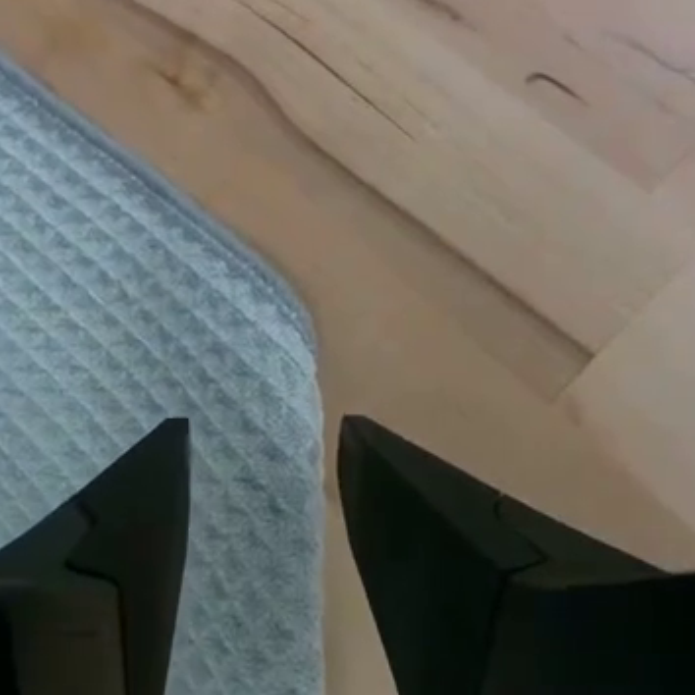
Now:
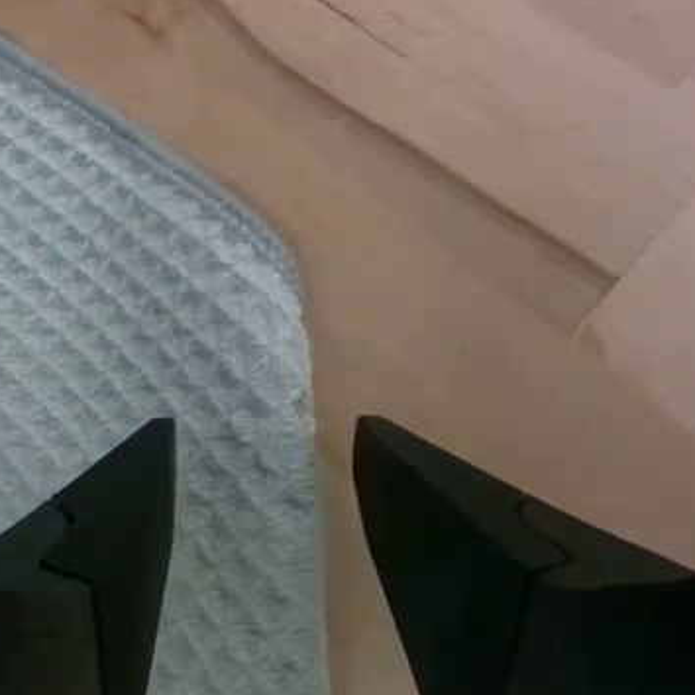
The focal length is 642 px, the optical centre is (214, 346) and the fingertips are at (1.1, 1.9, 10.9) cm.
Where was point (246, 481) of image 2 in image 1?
[260, 520]
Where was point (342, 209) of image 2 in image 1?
[358, 278]
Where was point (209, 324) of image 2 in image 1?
[232, 375]
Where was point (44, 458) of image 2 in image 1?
[69, 488]
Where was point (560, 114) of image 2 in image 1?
[550, 205]
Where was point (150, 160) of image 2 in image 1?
[181, 216]
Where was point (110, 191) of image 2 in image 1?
[142, 242]
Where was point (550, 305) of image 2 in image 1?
[536, 375]
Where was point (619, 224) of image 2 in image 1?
[598, 308]
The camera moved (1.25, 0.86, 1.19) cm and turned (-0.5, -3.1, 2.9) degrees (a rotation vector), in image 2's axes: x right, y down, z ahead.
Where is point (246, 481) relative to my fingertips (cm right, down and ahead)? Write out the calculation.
Same point in image 1: (260, 520)
Lens distortion: small
Without the rotation = (260, 520) rotated by (0.5, 3.1, -2.9) degrees = (304, 512)
Disparity in x = 304 - 246 = 58 px
Pixels from centre = 304 - 214 = 90 px
Depth = (focal length * move right - pixels from centre * move ahead) / disparity = (642 * 1.25 - 90 * 1.19) / 58 = (802.5 - 107.1) / 58 = 695.4 / 58 = 12.0 cm
Right of the camera = (x - centre x) * depth / focal length = (246 - 214) * 12.0 / 642 = 0.6 cm
Down from the camera = (y - centre y) * depth / focal length = (481 - 346) * 12.0 / 642 = 2.5 cm
From the fingertips = (right, down, depth) - fingertips = (0.6, 2.5, 12.0) - (1.1, 1.9, 10.9) = (-0.5, 0.6, 1.1) cm
Between the fingers? maybe
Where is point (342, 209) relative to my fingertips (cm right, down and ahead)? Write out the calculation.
Same point in image 1: (358, 278)
Lens distortion: small
Without the rotation = (358, 278) rotated by (0.5, 3.1, -2.9) degrees = (391, 263)
Disparity in y = 263 - 209 = 54 px
Pixels from centre = 263 - 346 = -83 px
Depth = (focal length * move down - pixels from centre * move ahead) / disparity = (642 * 0.86 - (-83) * 1.19) / 54 = (552.12 - (-98.77)) / 54 = 650.89 / 54 = 12.1 cm
Right of the camera = (x - centre x) * depth / focal length = (342 - 214) * 12.1 / 642 = 2.4 cm
Down from the camera = (y - centre y) * depth / focal length = (209 - 346) * 12.1 / 642 = -2.6 cm
From the fingertips = (right, down, depth) - fingertips = (2.4, -2.6, 12.1) - (1.1, 1.9, 10.9) = (1.3, -4.5, 1.2) cm
Between the fingers? no
